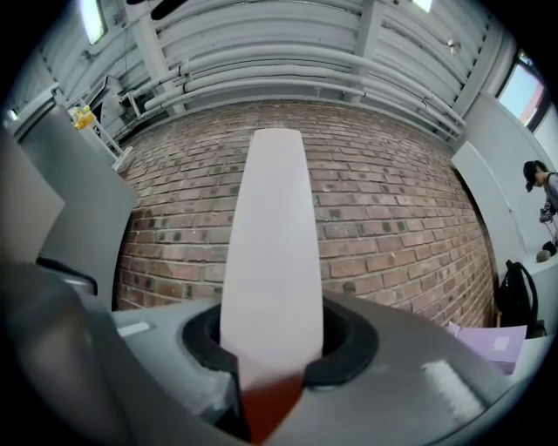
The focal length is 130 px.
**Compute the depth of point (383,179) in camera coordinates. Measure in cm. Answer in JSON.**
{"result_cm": 50.7}

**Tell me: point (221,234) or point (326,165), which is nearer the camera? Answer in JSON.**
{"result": "point (221,234)"}

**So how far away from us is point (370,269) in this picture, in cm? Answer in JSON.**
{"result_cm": 34.8}

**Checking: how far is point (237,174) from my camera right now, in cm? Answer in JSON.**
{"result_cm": 51.1}

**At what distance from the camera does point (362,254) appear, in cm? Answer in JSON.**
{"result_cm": 36.9}

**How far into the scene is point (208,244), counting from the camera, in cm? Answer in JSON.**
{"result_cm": 39.0}

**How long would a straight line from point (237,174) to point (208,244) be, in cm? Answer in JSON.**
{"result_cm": 29.7}

